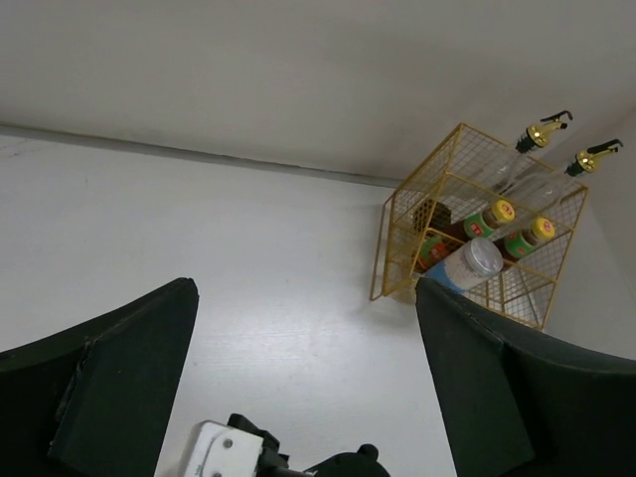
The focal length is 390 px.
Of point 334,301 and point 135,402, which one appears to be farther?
point 334,301

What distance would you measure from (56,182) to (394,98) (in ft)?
1.72

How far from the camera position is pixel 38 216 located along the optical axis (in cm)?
52.5

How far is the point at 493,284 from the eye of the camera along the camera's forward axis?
2.588 ft

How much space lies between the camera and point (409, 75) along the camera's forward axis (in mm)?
586

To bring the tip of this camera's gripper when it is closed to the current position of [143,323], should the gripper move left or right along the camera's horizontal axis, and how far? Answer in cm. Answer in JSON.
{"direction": "left", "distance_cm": 4.2}

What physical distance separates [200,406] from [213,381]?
35mm

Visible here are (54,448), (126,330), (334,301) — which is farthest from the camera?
(334,301)

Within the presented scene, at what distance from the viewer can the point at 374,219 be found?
746mm

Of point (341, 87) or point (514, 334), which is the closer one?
point (514, 334)

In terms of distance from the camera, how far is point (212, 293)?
1.865ft

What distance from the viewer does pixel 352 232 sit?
71.4 cm

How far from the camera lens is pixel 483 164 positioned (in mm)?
590

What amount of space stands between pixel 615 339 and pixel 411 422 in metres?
0.45

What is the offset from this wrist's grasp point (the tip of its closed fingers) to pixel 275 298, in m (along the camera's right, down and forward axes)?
(-0.064, 0.068, 0.452)

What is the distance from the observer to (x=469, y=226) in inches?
22.77

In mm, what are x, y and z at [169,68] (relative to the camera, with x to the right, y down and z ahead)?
(-205, -238, 522)

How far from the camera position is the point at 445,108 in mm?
660

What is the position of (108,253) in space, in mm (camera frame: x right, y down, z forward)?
(-296, 14, 539)

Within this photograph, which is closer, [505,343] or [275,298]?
[505,343]

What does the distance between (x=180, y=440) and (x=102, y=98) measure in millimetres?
478

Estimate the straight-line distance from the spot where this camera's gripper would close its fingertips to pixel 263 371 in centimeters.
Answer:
43.6

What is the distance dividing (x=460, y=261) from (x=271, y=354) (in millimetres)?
302

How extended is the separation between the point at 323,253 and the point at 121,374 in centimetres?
58.0

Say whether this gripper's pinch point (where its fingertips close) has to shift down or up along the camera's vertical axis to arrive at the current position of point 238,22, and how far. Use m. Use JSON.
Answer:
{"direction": "up", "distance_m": 0.290}

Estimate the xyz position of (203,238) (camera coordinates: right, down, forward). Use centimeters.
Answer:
(-18.2, -0.9, 60.1)

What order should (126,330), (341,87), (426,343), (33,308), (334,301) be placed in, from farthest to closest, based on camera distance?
(334,301) > (341,87) > (33,308) > (426,343) > (126,330)
